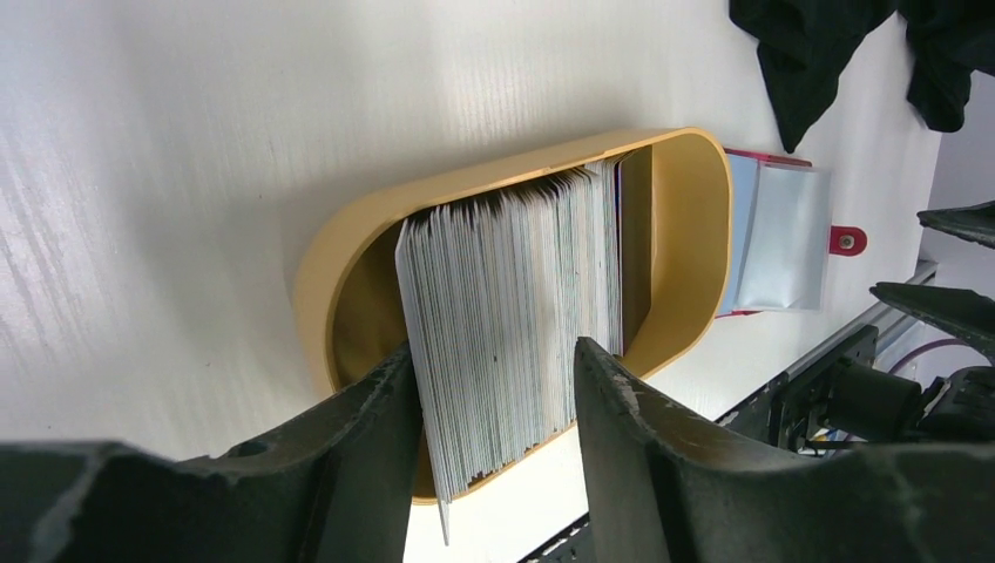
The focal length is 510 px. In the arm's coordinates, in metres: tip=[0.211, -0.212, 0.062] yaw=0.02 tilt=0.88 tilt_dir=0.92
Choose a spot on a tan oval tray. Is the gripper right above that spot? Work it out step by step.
Tan oval tray: pixel (367, 307)
Spot straight below the gripper: (487, 340)
Error right in the picture ≈ -0.020 m
Error up in the picture ≈ 0.003 m
Picture right, in the arm's axes = (cos(yaw), sin(yaw)) = (cos(0.02), sin(0.02)) = (1.000, 0.020)
Picture up, in the arm's axes = (-sin(yaw), cos(yaw)) = (-0.020, 1.000)
Move = error right × picture right + error up × picture up = -0.020 × (1.000, 0.020) + 0.003 × (-0.020, 1.000) = (-0.020, 0.003) m
Goal = tip + move = (0.211, -0.212) + (-0.020, 0.003) = (0.191, -0.209) m
Distance to move = √((-0.020)² + 0.003²) = 0.02022 m
Lined up (within 0.02 m)? 0.02022 ≥ 0.02, so no
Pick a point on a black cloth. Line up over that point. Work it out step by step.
Black cloth: pixel (810, 32)
Spot straight below the gripper: (487, 340)
Error right in the picture ≈ 0.243 m
Error up in the picture ≈ 0.124 m
Picture right, in the arm's axes = (cos(yaw), sin(yaw)) = (cos(0.02), sin(0.02)) = (1.000, 0.020)
Picture up, in the arm's axes = (-sin(yaw), cos(yaw)) = (-0.020, 1.000)
Move = error right × picture right + error up × picture up = 0.243 × (1.000, 0.020) + 0.124 × (-0.020, 1.000) = (0.241, 0.129) m
Goal = tip + move = (0.211, -0.212) + (0.241, 0.129) = (0.452, -0.083) m
Distance to move = √(0.241² + 0.129²) = 0.273 m
Lined up before the move (within 0.02 m)? 0.273 ≥ 0.02, so no
